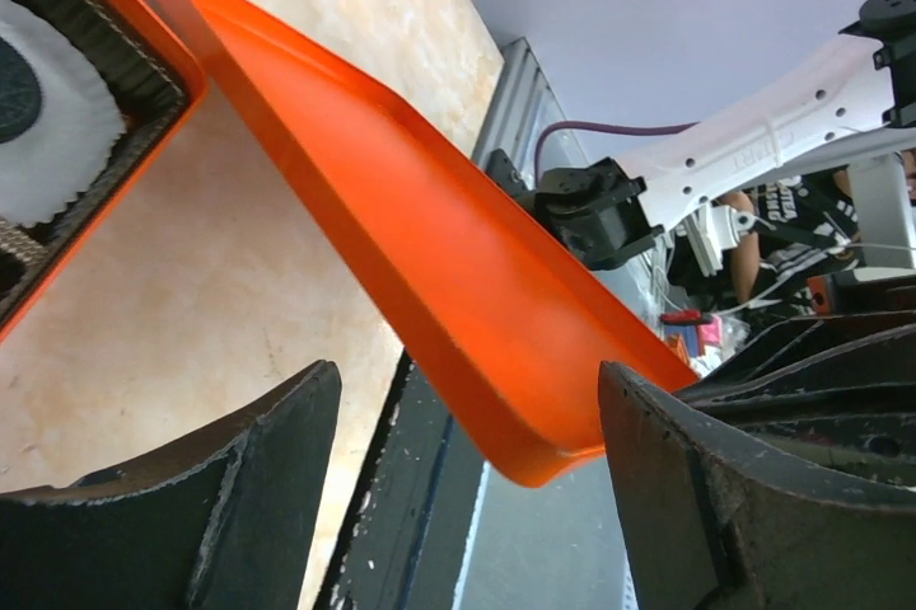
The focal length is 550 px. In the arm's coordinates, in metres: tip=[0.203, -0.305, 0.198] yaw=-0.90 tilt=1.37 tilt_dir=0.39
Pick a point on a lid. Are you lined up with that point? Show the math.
Lid: at (508, 320)
Spot straight below the gripper: (456, 378)
Error right in the image ≈ 0.077 m
Error up in the image ≈ 0.045 m
Image right, in the arm's axes = (cos(yaw), sin(yaw)) = (cos(-0.90), sin(-0.90)) = (0.622, -0.783)
Image up, in the arm's axes = (-sin(yaw), cos(yaw)) = (0.783, 0.622)
Move = error right × image right + error up × image up = 0.077 × (0.622, -0.783) + 0.045 × (0.783, 0.622) = (0.083, -0.032) m
Goal = tip + move = (0.203, -0.305) + (0.083, -0.032) = (0.286, -0.337) m
Length of the move = √(0.083² + (-0.032)²) = 0.089 m
Lined up (within 0.02 m)? 0.089 ≥ 0.02, so no
